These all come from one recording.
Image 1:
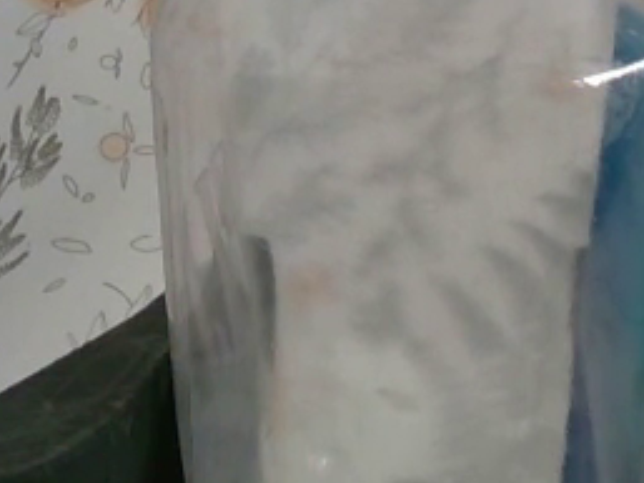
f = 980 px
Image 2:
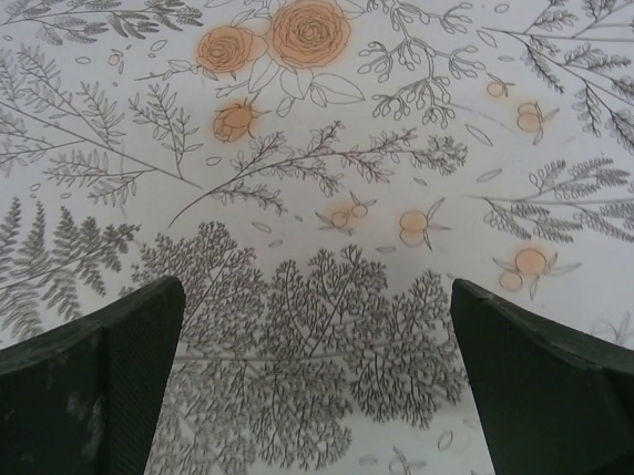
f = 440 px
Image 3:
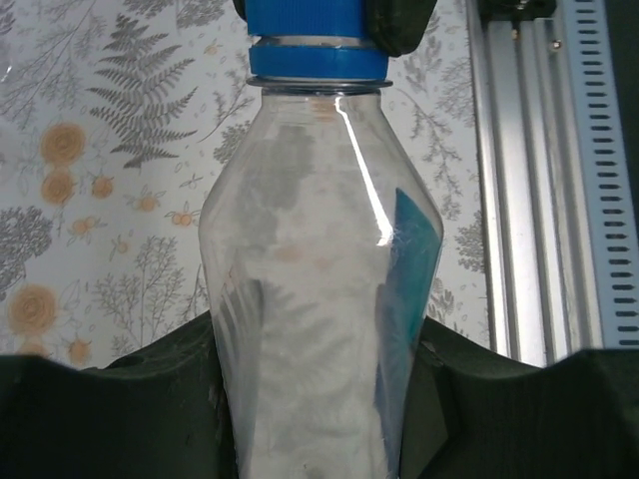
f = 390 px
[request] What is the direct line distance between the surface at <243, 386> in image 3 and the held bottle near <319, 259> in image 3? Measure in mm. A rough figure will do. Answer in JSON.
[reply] {"value_mm": 35}
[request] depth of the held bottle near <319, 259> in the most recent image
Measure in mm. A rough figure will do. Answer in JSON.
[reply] {"value_mm": 74}
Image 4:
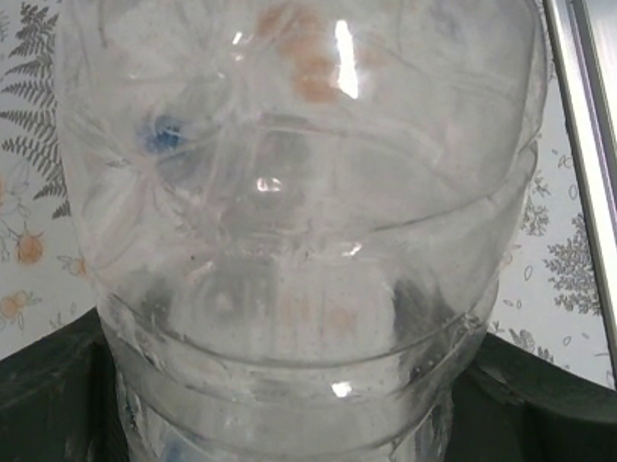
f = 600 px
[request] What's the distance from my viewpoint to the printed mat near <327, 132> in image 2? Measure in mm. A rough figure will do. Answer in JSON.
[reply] {"value_mm": 193}
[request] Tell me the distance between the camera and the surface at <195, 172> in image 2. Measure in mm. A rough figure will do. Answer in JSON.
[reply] {"value_mm": 195}
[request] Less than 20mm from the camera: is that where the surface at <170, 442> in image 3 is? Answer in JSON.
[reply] {"value": false}
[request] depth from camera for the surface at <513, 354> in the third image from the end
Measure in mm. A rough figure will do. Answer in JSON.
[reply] {"value_mm": 100}
